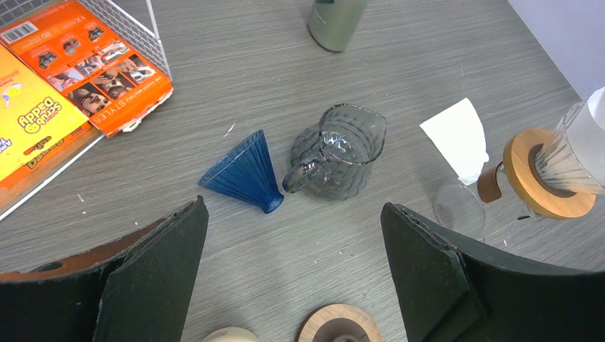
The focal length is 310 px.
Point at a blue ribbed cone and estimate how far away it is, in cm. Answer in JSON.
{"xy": [240, 177], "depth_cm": 33.7}
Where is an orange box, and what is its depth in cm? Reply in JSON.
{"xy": [61, 40], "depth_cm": 36.7}
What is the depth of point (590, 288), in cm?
4.5
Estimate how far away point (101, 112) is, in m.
0.345
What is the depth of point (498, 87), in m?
0.564
